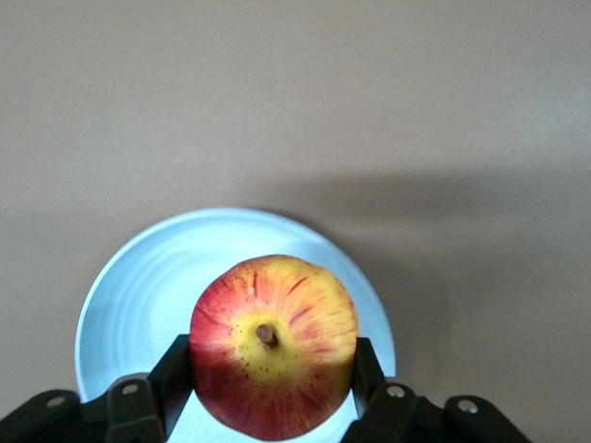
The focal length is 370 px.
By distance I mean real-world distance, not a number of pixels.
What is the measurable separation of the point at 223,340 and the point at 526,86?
0.23m

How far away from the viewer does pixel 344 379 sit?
0.14m

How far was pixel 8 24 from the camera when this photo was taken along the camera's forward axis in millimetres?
237

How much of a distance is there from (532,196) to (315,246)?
13.9 cm

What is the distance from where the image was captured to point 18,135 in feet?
0.80

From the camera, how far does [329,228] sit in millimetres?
238

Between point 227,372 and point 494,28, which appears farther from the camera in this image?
point 494,28

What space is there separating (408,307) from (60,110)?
262 mm

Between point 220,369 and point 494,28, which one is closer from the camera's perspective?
point 220,369

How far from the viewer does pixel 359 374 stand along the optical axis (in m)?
0.13

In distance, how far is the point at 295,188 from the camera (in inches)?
9.31

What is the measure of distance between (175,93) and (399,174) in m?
0.15

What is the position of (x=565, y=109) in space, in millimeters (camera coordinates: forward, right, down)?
(221, 163, -68)

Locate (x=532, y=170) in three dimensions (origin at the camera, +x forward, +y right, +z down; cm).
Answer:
(22.6, 14.6, -3.2)

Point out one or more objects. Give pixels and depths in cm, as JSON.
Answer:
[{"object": "apple", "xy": [273, 318], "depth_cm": 13.6}, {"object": "plate", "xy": [140, 290], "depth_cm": 24.0}]

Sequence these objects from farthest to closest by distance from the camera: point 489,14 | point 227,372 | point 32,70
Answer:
point 32,70 → point 489,14 → point 227,372

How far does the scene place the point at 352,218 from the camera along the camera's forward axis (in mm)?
237

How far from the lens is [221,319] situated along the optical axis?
13.9cm
